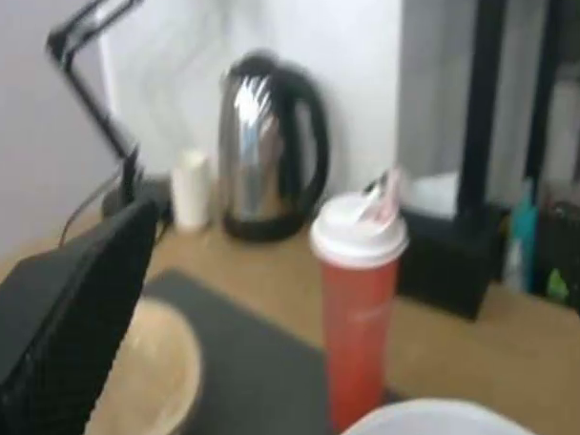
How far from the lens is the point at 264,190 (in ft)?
2.62

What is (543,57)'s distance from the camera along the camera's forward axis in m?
1.11

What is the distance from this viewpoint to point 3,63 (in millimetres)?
1100

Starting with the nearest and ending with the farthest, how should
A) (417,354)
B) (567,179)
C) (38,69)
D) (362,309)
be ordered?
(362,309)
(417,354)
(38,69)
(567,179)

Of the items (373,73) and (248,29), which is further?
(248,29)

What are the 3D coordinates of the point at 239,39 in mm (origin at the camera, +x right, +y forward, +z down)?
(-97, 909, -261)

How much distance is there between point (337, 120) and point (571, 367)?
458 millimetres

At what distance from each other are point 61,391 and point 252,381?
50.9 cm

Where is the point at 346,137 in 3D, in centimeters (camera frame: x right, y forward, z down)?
(10.1, 81.2, -10.5)

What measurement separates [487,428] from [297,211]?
1.613 feet

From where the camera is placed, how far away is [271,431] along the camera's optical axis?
1.683 feet

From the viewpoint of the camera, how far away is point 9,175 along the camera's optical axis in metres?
1.18

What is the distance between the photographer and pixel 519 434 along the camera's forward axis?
0.37 metres

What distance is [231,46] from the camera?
0.93m

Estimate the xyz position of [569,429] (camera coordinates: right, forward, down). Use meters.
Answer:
(0.308, 0.493, 0.175)

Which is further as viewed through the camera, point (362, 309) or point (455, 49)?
point (455, 49)

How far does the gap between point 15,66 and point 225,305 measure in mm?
787

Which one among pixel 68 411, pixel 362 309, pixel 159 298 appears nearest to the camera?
pixel 68 411

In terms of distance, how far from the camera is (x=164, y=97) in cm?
111.6

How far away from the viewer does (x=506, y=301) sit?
0.67 metres

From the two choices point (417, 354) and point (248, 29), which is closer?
point (417, 354)

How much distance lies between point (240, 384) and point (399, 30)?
446 millimetres

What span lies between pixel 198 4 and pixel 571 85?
1.24 metres
